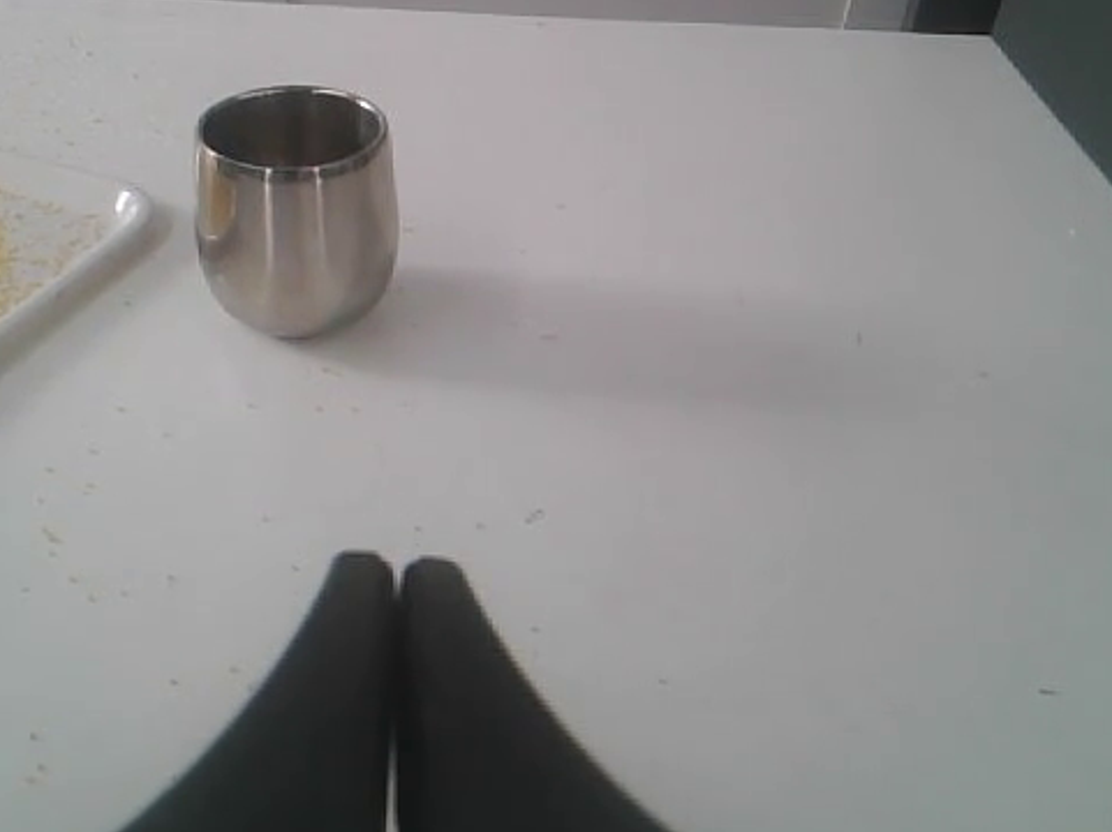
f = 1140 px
Input: how wide would u say the steel cup at (x=292, y=213) is
Output: 7.9 cm
Input: What is the true 3D distance from the steel cup at (x=292, y=213) to the tray at (x=8, y=324)?
Output: 13.0 cm
